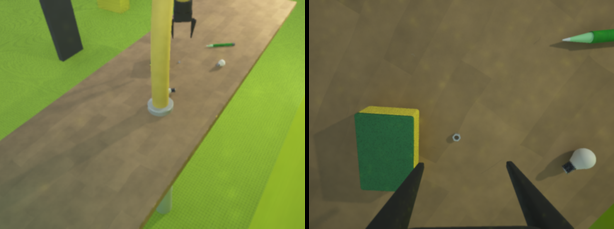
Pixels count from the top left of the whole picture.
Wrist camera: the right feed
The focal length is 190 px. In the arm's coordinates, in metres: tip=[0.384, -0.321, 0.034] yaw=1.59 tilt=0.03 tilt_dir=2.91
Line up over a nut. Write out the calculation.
Nut: pixel (456, 138)
Spot straight below the gripper: (462, 123)
Gap right in the image: about -0.008 m
Gap up in the image: about -0.022 m
Image right, in the arm's axes = (cos(yaw), sin(yaw)) = (cos(1.59), sin(1.59)) = (-0.019, 1.000)
Image up, in the arm's axes = (-sin(yaw), cos(yaw)) = (-1.000, -0.019)
Move = gap right * image right + gap up * image up = -0.008 * (-0.019, 1.000) + (-0.022) * (-1.000, -0.019) = (0.022, -0.008) m
Target = tip + move = (0.384, -0.321) + (0.022, -0.008) = (0.406, -0.329) m
Distance to move = sqrt(0.022^2 + (-0.008)^2) = 0.023 m
Lined up before moving (within 0.02 m)? 0.023 >= 0.02, so no
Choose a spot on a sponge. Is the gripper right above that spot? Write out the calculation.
Sponge: pixel (386, 146)
Spot straight below the gripper: (462, 123)
Gap right in the image: about -0.090 m
Gap up in the image: about -0.013 m
Image right, in the arm's axes = (cos(yaw), sin(yaw)) = (cos(1.59), sin(1.59)) = (-0.019, 1.000)
Image up, in the arm's axes = (-sin(yaw), cos(yaw)) = (-1.000, -0.019)
Move = gap right * image right + gap up * image up = -0.090 * (-0.019, 1.000) + (-0.013) * (-1.000, -0.019) = (0.015, -0.090) m
Target = tip + move = (0.384, -0.321) + (0.015, -0.090) = (0.399, -0.411) m
Distance to move = sqrt(0.015^2 + (-0.090)^2) = 0.091 m
Lined up (within 0.02 m)? 0.091 >= 0.02, so no
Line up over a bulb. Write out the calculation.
Bulb: pixel (579, 161)
Spot straight below the gripper: (462, 123)
Gap right in the image: about 0.153 m
Gap up in the image: about -0.048 m
Image right, in the arm's axes = (cos(yaw), sin(yaw)) = (cos(1.59), sin(1.59)) = (-0.019, 1.000)
Image up, in the arm's axes = (-sin(yaw), cos(yaw)) = (-1.000, -0.019)
Move = gap right * image right + gap up * image up = 0.153 * (-0.019, 1.000) + (-0.048) * (-1.000, -0.019) = (0.045, 0.154) m
Target = tip + move = (0.384, -0.321) + (0.045, 0.154) = (0.429, -0.167) m
Distance to move = sqrt(0.045^2 + 0.154^2) = 0.160 m
Lined up before moving (within 0.02 m)? 0.160 >= 0.02, so no
